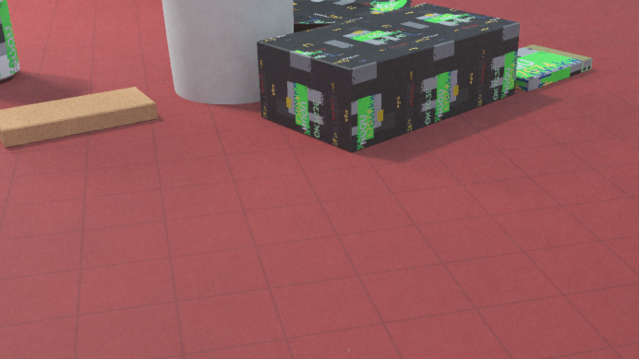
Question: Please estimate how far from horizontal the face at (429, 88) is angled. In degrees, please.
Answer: 90 degrees

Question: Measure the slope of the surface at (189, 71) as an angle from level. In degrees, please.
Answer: 88 degrees

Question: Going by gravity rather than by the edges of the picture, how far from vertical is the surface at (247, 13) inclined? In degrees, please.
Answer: 1 degree

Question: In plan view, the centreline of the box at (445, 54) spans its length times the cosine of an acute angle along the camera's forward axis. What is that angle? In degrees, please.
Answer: 50 degrees

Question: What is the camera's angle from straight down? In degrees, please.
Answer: 66 degrees

